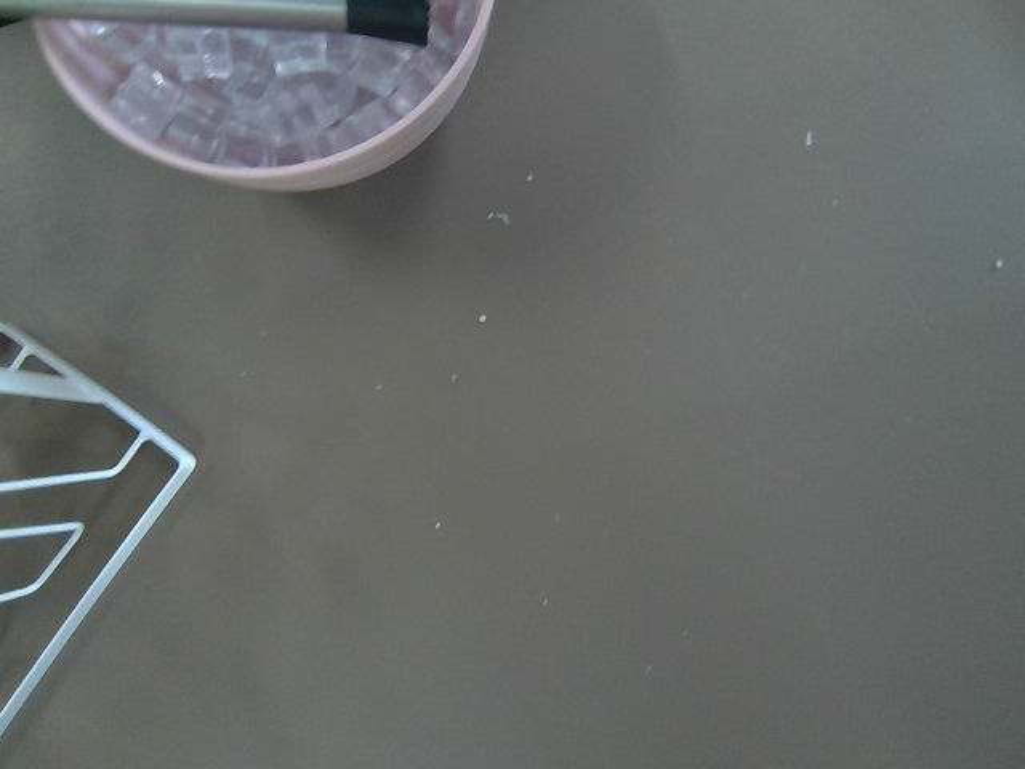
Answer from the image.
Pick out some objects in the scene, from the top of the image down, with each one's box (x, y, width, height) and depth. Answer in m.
- pink bowl: [35, 0, 458, 191]; 0.318 m
- white wire rack: [0, 324, 195, 413]; 0.386 m

